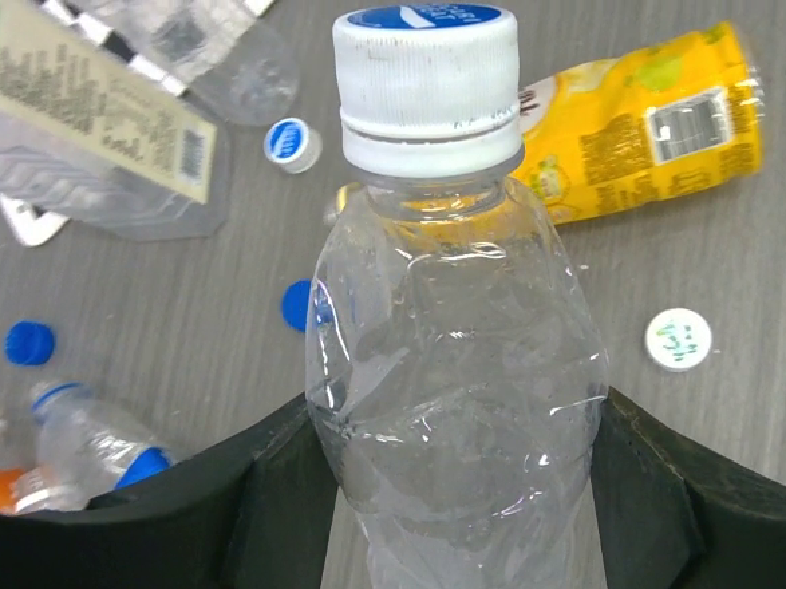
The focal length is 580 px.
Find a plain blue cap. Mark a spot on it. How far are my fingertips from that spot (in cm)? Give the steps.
Where the fingertips would meet: at (460, 394), depth ≈ 14.9 cm
Plain blue cap: at (28, 344), depth ≈ 38.9 cm
Ahead = object depth - fingertip depth = 38.9 - 14.9 = 24.0 cm
Right of the fingertips ≈ -29.8 cm
Down from the fingertips ≈ -0.3 cm
Straight-line distance = √(ahead² + right² + down²) = √(24.0² + (-29.8)² + (-0.3)²) = 38.3 cm
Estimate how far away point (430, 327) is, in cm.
10.1
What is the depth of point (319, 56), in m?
0.372
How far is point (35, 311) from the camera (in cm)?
40.6
